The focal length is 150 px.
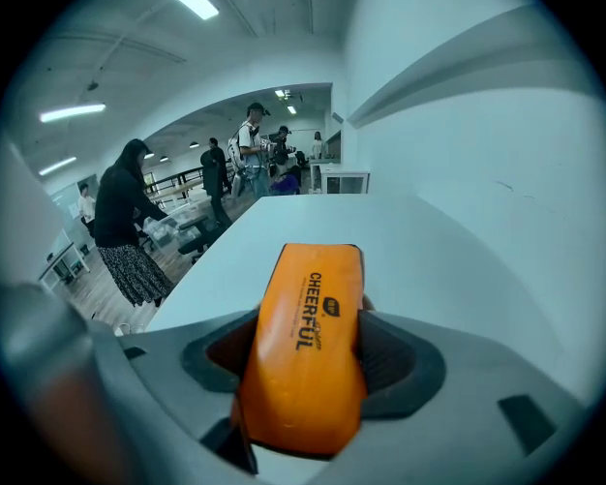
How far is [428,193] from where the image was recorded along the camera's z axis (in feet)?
2.166

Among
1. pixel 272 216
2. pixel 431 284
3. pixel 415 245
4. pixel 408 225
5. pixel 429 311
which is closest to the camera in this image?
pixel 429 311

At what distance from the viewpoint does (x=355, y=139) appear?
1.948 meters

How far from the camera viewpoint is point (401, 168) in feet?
2.980

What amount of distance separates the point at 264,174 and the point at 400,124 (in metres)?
1.596

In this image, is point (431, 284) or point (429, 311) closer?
point (429, 311)

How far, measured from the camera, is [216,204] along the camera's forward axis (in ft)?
3.872

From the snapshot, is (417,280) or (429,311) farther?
(417,280)

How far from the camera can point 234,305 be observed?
0.269 meters

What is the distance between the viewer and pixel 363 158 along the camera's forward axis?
1.747 m

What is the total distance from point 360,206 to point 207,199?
1.220m

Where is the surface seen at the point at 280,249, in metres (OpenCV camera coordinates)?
(-0.066, 0.020, 0.419)

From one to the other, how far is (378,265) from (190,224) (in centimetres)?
123.3

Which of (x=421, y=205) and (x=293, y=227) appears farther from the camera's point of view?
(x=421, y=205)

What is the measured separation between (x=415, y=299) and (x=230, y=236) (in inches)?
22.51

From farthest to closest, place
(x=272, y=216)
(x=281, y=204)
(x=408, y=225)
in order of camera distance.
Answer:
1. (x=281, y=204)
2. (x=272, y=216)
3. (x=408, y=225)

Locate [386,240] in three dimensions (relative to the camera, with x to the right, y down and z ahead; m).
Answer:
(0.262, -0.006, 0.417)

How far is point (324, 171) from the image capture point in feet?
5.371

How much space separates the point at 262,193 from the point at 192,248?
3.746 feet

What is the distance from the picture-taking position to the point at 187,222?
965 mm

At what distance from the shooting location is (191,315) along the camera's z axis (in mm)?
243

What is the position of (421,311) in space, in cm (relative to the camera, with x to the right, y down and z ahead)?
(22.9, 13.5, 21.9)

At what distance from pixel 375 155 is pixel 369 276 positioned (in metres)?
1.600
